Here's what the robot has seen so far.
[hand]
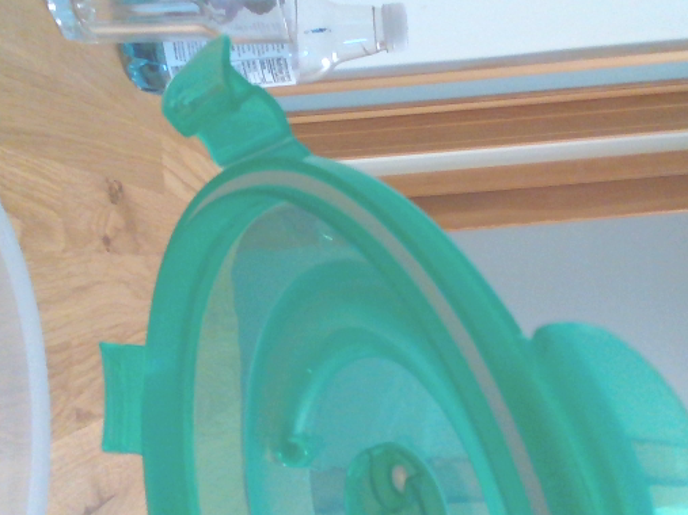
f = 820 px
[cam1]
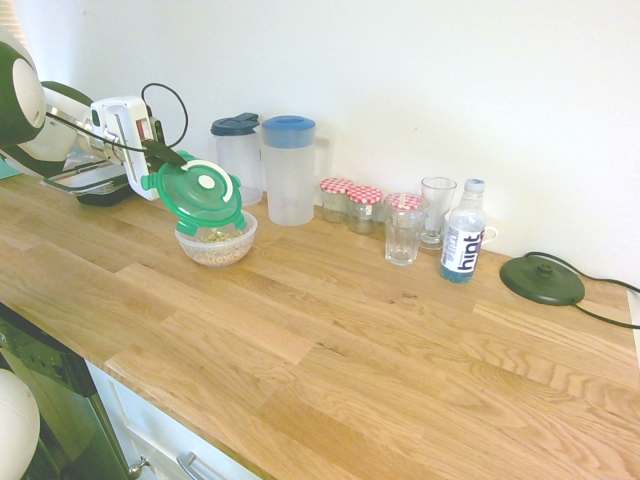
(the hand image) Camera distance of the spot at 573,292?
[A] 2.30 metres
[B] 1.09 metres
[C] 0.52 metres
A
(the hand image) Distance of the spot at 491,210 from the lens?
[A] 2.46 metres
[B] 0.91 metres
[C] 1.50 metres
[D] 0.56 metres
A
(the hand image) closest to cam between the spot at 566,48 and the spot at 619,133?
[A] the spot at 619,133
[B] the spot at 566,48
B
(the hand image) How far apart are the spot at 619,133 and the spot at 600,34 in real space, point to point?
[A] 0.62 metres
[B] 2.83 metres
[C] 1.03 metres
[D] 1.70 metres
C
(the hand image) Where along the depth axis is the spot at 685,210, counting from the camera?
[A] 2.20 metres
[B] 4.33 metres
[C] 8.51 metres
A
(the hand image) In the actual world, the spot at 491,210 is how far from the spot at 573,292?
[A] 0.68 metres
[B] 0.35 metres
B
